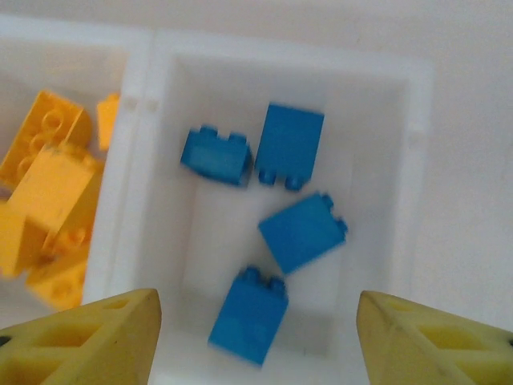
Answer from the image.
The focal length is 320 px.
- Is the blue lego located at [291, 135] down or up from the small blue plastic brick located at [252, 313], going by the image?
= up
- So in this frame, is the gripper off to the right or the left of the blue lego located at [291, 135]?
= left
